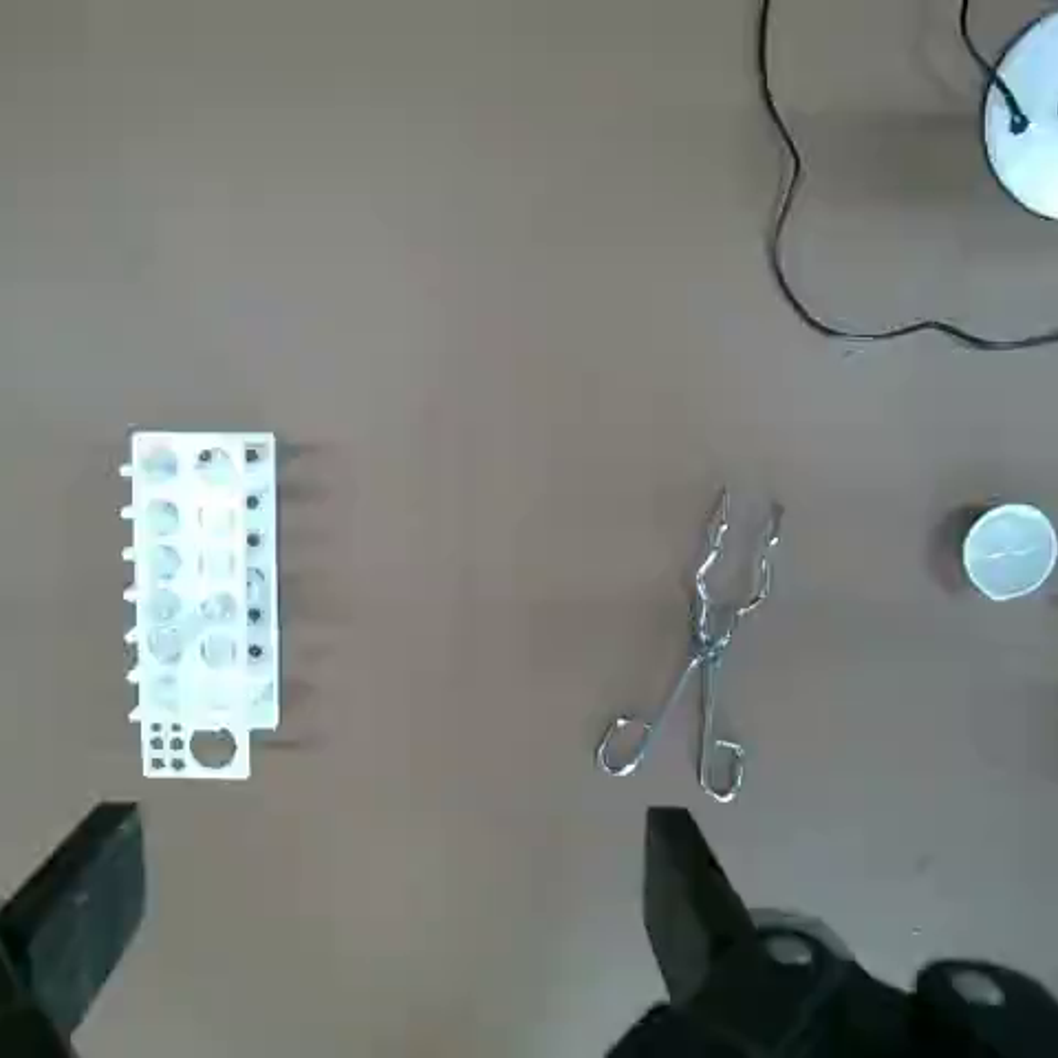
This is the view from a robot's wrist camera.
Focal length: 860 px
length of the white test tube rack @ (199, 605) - 8.8 inches
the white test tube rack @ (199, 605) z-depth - 21.2 inches
